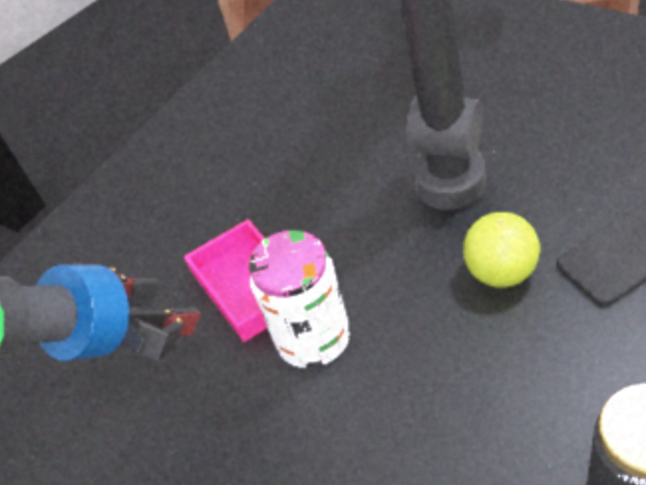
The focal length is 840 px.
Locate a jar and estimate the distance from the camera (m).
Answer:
(645, 460), 0.587 m

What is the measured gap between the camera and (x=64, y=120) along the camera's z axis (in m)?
2.68

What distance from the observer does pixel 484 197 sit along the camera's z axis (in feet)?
3.12

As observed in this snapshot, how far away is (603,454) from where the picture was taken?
0.61 metres

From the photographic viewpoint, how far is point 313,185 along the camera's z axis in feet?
3.32

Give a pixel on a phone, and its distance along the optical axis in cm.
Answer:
(635, 247), 85.4 cm

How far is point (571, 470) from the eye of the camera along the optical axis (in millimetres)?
719

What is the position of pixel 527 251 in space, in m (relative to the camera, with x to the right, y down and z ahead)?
(0.203, 0.009, 0.817)

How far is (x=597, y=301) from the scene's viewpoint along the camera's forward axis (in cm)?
82.3

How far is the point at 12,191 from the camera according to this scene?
7.606 feet

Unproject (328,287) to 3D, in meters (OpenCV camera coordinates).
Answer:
(0.006, 0.041, 0.773)

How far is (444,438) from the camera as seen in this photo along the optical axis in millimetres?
763

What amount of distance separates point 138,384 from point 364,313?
243mm
